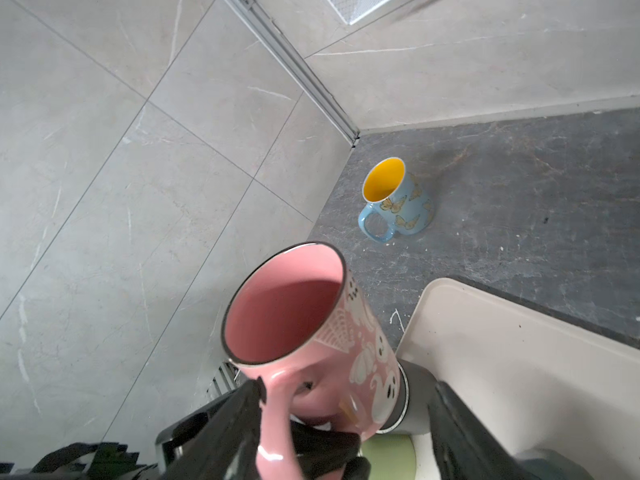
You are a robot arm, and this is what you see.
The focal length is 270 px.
(1) Where's the blue butterfly-print mug at x=396, y=196 relative to the claw, left or right?
Solution: right
(2) How much more forward travel do the fingers need to be level with the blue butterfly-print mug at x=396, y=196, in cm? Digits only.
Solution: 35.1
(3) Report the distance the pink mug at x=320, y=333 lies ahead of the fingertips along the gripper's heading. I need it in cm. Digits only.
Solution: 4.1
(4) gripper axis vs the pink mug at x=320, y=333: inside 4 centimetres?
Solution: Yes.
